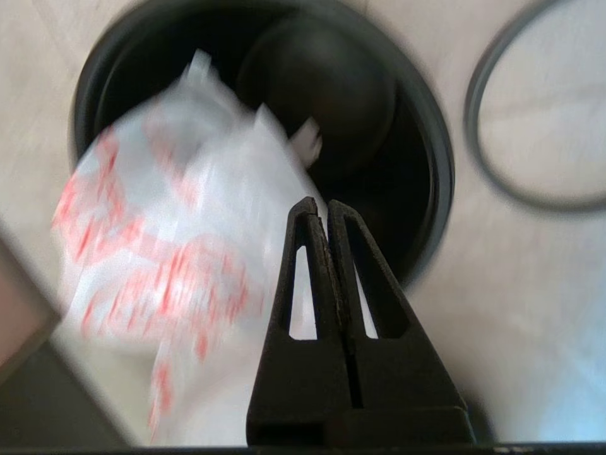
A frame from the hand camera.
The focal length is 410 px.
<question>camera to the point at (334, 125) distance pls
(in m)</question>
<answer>Estimated at 0.476 m.</answer>
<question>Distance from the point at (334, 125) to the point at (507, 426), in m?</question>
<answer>~0.603 m</answer>
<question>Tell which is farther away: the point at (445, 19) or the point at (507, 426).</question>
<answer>The point at (507, 426), it's more distant.</answer>
